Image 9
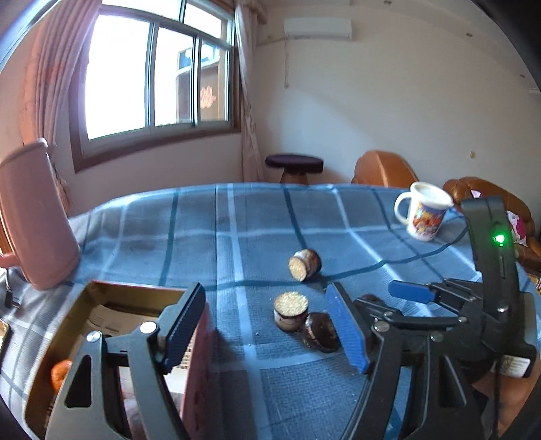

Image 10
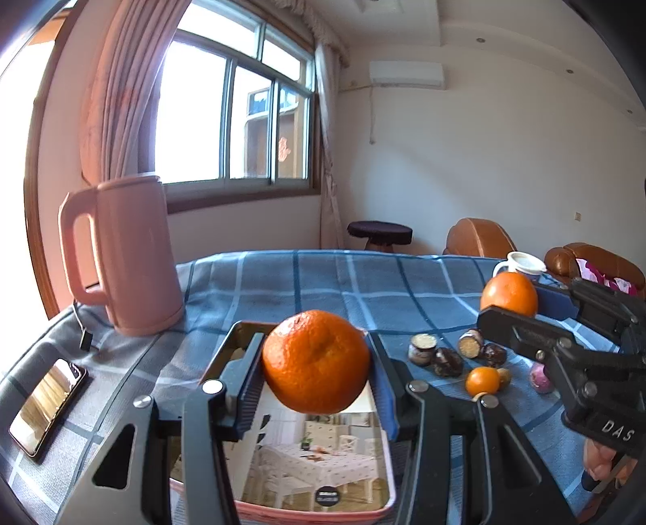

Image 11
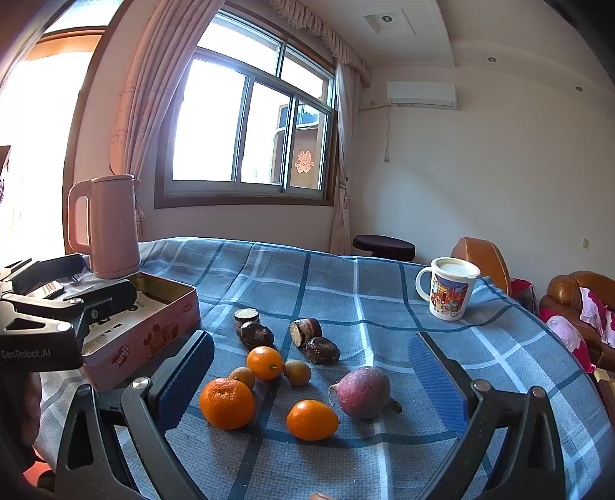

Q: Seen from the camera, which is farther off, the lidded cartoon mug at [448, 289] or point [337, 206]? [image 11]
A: point [337, 206]
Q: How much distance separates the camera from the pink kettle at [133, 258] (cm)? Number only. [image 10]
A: 27.5
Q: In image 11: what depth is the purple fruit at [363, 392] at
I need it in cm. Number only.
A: 16.9
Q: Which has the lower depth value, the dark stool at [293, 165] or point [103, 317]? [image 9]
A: point [103, 317]
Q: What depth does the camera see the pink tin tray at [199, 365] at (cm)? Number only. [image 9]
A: 12.5
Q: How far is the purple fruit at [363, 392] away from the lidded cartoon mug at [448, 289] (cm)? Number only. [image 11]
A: 28.0
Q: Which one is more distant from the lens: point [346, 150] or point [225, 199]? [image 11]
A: point [346, 150]
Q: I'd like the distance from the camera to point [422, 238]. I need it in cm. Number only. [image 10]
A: 240.5
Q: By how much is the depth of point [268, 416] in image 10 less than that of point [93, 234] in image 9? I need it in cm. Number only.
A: 10.5
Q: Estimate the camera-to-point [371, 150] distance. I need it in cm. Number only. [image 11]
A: 241.1
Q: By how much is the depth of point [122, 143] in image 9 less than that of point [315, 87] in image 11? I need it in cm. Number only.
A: 108.4
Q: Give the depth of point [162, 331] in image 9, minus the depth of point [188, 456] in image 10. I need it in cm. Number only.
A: 3.0
